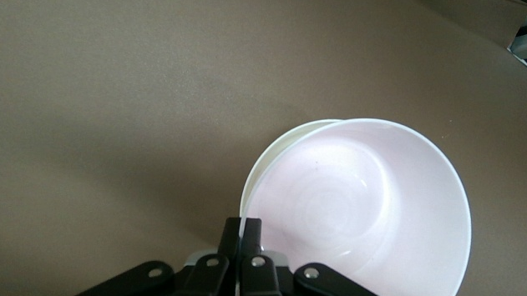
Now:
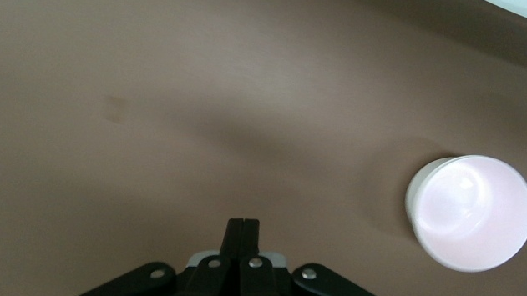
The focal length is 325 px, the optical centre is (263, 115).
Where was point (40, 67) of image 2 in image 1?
out of view
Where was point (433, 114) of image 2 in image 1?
[314, 55]
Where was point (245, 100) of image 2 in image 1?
out of view
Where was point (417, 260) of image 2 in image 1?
hidden
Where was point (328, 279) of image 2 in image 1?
on the gripper
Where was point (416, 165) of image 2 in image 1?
[285, 129]
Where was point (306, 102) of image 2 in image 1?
[120, 5]
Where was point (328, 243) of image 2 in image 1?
[135, 246]
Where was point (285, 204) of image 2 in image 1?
[64, 173]
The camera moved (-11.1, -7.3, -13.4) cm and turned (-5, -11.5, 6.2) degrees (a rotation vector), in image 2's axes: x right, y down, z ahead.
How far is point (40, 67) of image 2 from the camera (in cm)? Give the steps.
Match in image 1: out of view, so can't triangulate
Depth by eye ≈ 36.4 cm
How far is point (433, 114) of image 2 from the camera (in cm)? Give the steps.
Match in image 1: (314, 55)
Lens distortion: small
With the camera's turn undone = (314, 55) rotated by (5, 11.5, -6.2) degrees = (377, 12)
Disparity in y = 12 - 114 = -102 px
Pixels from centre = 12 - 115 = -103 px
Depth = (focal length · move down - pixels from centre · move ahead) / disparity = (325 · (-7.3) - (-103) · (-13.4)) / (-102) = (-2372.5 - 1380.2) / (-102) = -3752.7 / (-102) = 36.8 cm
